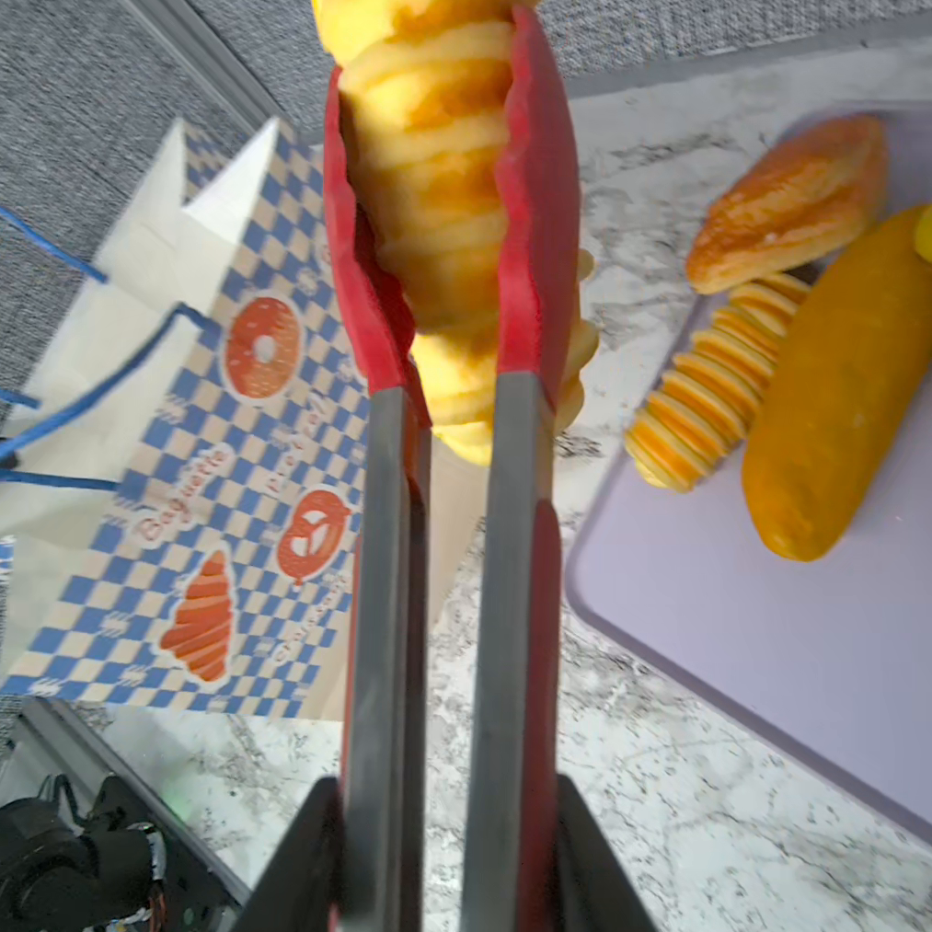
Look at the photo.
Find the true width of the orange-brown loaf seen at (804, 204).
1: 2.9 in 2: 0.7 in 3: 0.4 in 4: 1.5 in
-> 1
